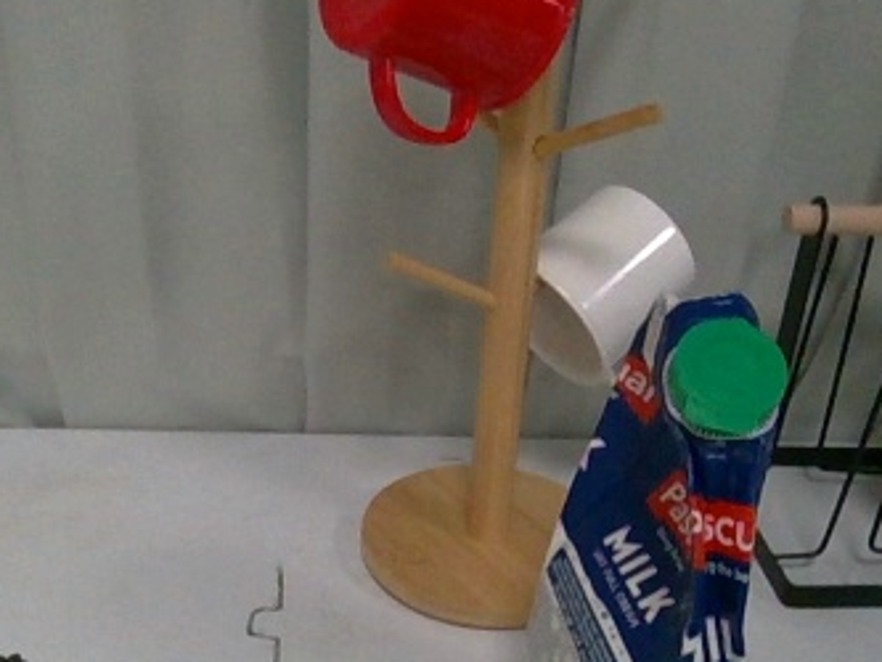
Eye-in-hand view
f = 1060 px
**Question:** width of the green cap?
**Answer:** Close to 1.2 inches.

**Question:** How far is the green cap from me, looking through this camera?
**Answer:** 11.0 inches, roughly.

